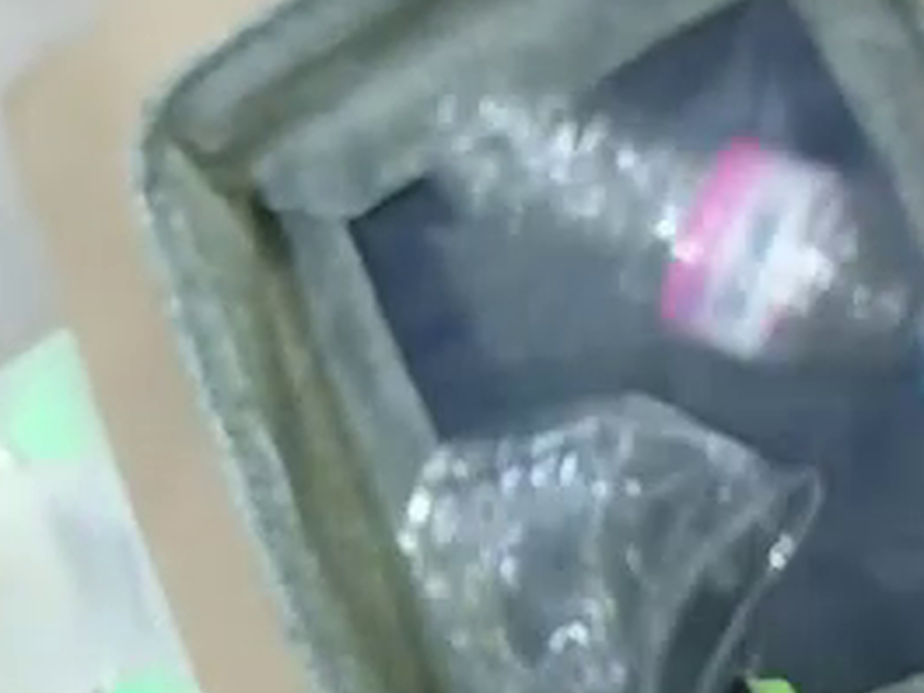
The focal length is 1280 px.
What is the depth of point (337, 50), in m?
0.385
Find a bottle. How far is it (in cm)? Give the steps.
Position in the image: (754, 250)
Edges: (697, 339), (769, 145)
Size in pixels = √((769 - 697)² + (339 - 145)²) = 207 px
True size ≈ 6.2 cm
Distance = focal length · true size / size in pixels = 1280 · 6.2 / 207 = 38.3 cm
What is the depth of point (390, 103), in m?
0.408
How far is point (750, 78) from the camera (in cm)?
36.6
